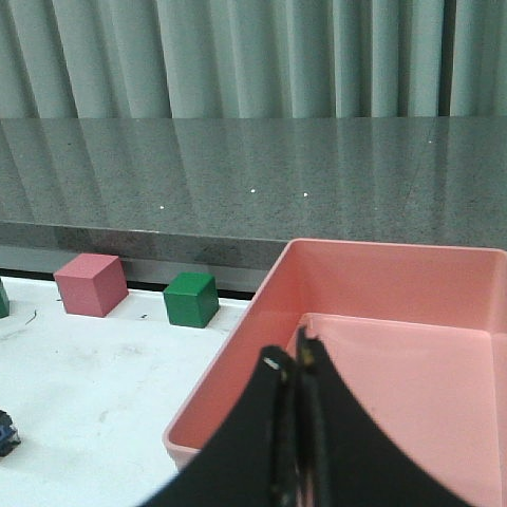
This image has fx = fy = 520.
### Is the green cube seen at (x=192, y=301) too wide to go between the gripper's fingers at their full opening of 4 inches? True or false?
false

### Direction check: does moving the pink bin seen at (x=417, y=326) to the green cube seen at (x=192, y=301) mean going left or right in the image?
left

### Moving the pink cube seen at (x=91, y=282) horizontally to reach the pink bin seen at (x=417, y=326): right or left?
right

